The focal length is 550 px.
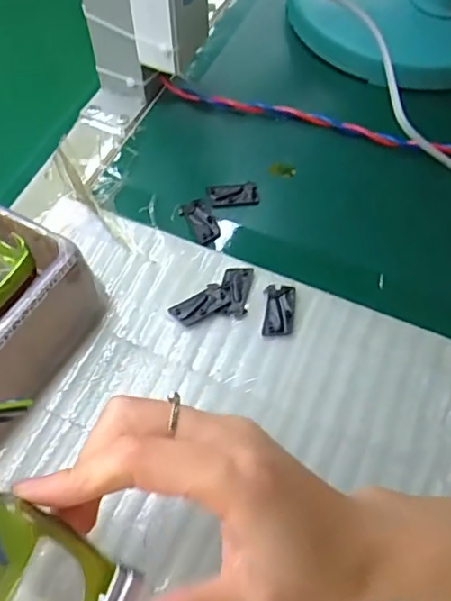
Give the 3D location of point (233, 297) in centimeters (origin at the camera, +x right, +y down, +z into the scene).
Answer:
(0.5, -0.2, 32.7)

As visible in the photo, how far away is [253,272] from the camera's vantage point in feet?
1.109

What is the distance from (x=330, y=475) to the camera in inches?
11.08

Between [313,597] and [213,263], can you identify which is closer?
[313,597]

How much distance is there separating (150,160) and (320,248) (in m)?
0.137

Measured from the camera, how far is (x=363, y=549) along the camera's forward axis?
19.5 centimetres

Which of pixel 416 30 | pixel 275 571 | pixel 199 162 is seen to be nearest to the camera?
pixel 275 571

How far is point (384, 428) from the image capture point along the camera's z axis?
29.0 centimetres

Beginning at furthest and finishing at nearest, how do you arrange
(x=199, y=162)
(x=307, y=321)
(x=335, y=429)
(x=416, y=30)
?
(x=416, y=30) → (x=199, y=162) → (x=307, y=321) → (x=335, y=429)

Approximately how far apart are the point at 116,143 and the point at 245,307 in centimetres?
16.4

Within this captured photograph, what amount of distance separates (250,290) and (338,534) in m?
0.168

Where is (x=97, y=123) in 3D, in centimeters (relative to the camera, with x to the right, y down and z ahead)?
(-9.3, -12.8, 40.7)

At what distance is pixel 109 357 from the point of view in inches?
12.18

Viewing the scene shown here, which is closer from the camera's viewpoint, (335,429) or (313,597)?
(313,597)

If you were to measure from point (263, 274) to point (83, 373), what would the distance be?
0.121m

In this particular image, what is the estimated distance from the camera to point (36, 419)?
0.947ft

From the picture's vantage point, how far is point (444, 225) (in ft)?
1.213

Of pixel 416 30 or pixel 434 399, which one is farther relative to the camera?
pixel 416 30

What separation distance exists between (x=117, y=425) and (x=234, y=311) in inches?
5.86

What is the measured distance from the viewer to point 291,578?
0.569 feet

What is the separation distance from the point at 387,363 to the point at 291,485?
0.478ft

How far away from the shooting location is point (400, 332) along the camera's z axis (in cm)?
32.0

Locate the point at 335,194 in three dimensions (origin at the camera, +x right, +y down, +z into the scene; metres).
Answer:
(0.078, -0.076, 0.405)
